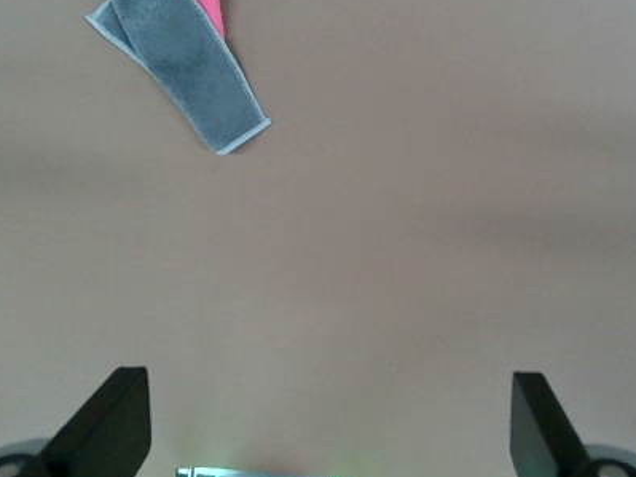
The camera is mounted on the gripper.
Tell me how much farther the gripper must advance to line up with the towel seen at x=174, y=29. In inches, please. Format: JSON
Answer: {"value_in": 15.4}
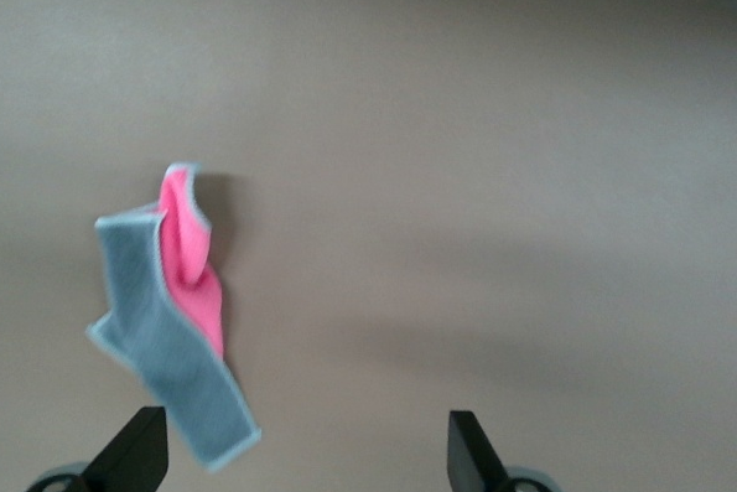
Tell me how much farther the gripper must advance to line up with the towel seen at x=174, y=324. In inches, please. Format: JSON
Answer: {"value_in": 9.3}
